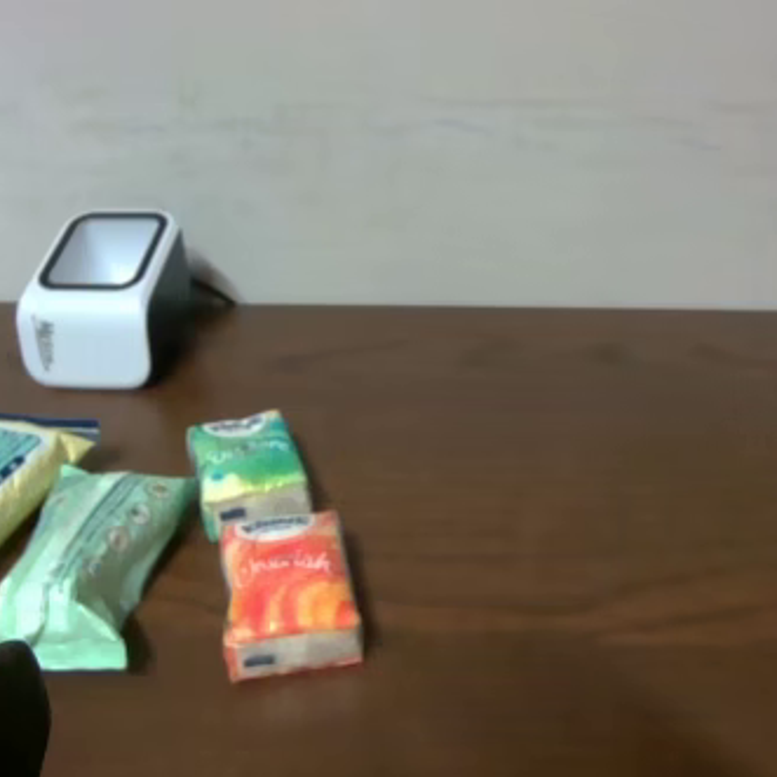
Which piece, left or right, would the pale green pouch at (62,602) land in if the picture were sliced top to bottom at a point between the packet at (292,632) and the pale green pouch?
left
Tracing a straight line with your finger from the pale green pouch toward the packet at (292,632), do you move right or left?
right
